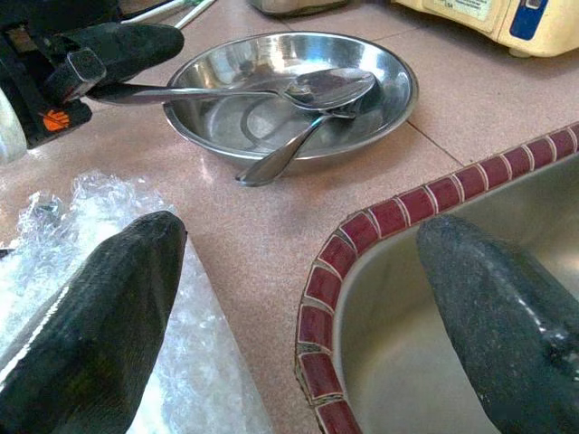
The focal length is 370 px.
Tell me the distance from the viewpoint to the point at x=341, y=301. A rough figure will do.
=> It's roughly 18 centimeters from the lens.
Estimate the distance that separates the point at x=499, y=109 and the sink @ x=363, y=243. A rough figure will do.
=> It comes to 15 centimeters.
Measure how far the point at x=326, y=368 and the point at x=341, y=301 are from each other. A rough figure will do.
=> I'd say 4 centimeters.
quick q: the sink @ x=363, y=243 under 46 centimeters from the cam? (yes/no)
=> Yes.
Which is closer to the camera if you compare the point at x=346, y=302 and the point at x=215, y=178?
=> The point at x=346, y=302 sits closer.
